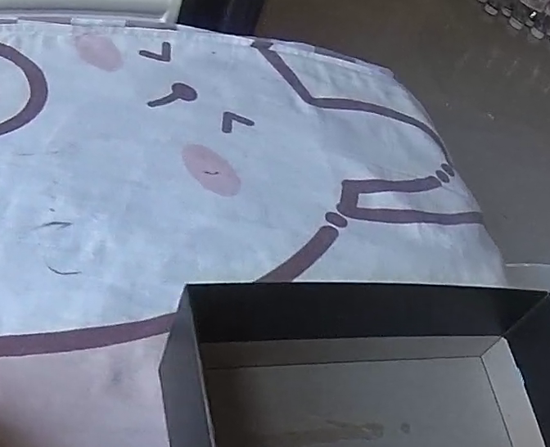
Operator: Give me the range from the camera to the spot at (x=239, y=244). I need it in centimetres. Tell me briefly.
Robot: Around 35.3 cm.
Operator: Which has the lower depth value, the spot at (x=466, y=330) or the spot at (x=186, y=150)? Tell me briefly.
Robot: That's the spot at (x=466, y=330).
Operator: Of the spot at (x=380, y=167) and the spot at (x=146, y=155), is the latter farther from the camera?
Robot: No.
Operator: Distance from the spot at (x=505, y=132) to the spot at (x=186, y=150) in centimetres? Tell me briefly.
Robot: Roughly 71.4 cm in a straight line.
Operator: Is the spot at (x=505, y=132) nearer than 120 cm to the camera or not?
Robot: Yes.
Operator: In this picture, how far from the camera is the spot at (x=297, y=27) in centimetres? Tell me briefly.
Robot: The spot at (x=297, y=27) sits about 95.0 cm away.
